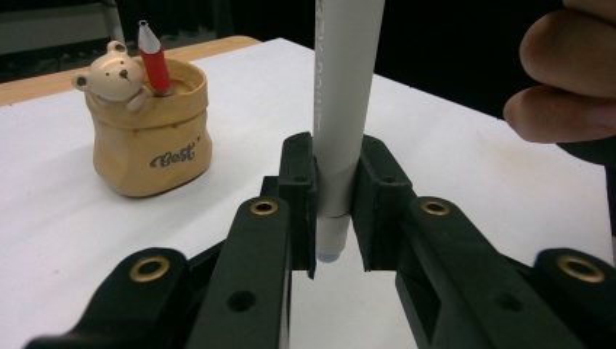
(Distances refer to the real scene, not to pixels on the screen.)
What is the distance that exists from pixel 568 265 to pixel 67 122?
0.36 m

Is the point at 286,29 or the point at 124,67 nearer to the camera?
the point at 124,67

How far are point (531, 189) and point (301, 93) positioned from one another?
0.27 meters

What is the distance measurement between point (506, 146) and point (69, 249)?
0.42 m

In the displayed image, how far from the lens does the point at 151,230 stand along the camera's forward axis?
0.695ft

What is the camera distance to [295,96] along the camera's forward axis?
0.39m

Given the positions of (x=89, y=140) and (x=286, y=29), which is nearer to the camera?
(x=89, y=140)

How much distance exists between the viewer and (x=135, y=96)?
184 mm

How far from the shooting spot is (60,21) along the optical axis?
54.22 inches

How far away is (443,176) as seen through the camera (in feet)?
0.99

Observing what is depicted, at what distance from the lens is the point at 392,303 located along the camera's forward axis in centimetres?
19.2

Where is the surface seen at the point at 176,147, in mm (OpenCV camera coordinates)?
(-91, -19, 219)

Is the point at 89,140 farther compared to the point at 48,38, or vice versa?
the point at 48,38

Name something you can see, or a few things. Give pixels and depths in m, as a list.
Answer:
- white pen (342, 122): 0.087 m
- bear pot (148, 141): 0.204 m

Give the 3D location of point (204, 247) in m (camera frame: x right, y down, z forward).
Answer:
(-0.068, 0.048, 0.207)

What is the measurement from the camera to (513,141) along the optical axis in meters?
0.37

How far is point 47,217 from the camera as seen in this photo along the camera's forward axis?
0.21 metres
